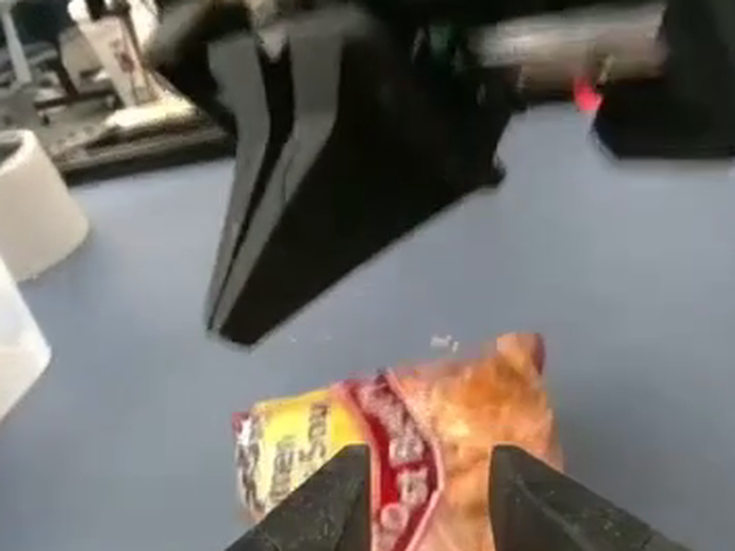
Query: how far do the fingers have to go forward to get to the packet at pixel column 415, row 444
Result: About 2.0 in along the axis.
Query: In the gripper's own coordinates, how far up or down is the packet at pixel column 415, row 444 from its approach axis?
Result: You'd move 0.8 in down.
